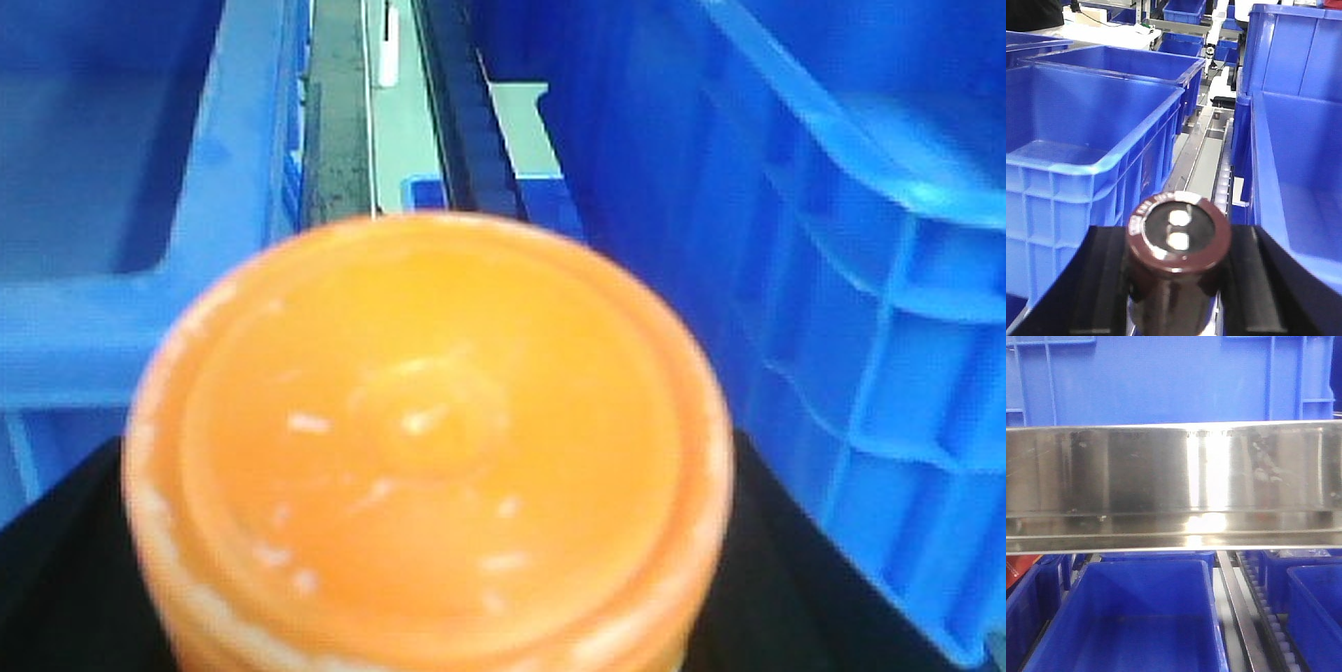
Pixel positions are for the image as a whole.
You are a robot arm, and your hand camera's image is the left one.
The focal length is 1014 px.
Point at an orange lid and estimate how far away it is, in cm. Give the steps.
Location: (428, 428)
Edges: (124, 480), (731, 480)
Span in pixels = 731 - 124 = 607 px
Actual span ~ 4.9 cm
Depth = focal length * actual span / span in pixels = 1014 * 4.9 / 607 = 8.2 cm
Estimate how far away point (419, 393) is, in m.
0.085
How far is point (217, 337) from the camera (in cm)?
9.0
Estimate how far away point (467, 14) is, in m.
0.683
